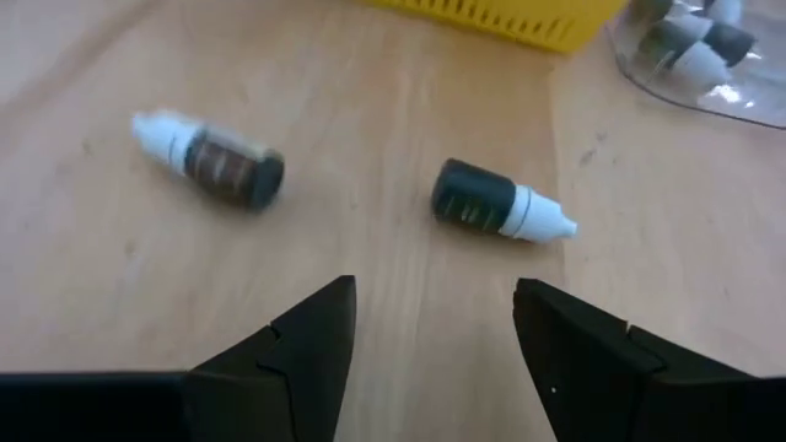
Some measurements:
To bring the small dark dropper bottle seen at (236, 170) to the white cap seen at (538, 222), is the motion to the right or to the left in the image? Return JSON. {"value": "right"}
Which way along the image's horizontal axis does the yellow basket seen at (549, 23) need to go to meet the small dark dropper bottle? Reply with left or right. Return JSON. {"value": "left"}
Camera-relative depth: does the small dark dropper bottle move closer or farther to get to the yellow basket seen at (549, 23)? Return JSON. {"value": "farther"}
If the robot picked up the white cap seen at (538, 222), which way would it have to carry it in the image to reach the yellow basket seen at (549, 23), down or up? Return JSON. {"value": "up"}
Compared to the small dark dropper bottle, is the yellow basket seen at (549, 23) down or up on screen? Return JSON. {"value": "up"}
